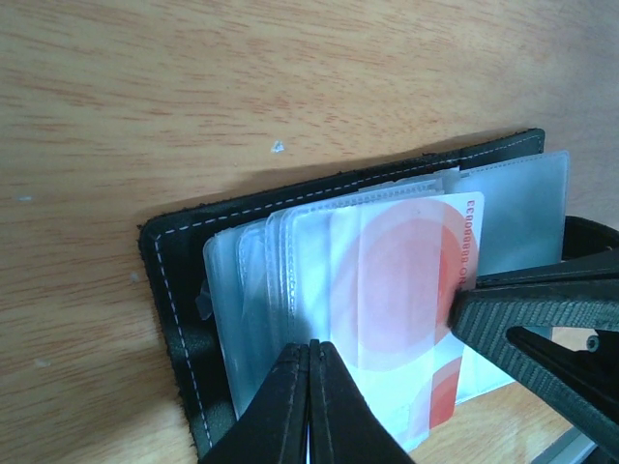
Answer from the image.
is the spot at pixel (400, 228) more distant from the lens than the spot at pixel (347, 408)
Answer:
Yes
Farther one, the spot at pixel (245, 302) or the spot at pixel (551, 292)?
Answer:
The spot at pixel (551, 292)
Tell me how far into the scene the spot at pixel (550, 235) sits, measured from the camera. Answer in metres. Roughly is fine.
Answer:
0.14 metres
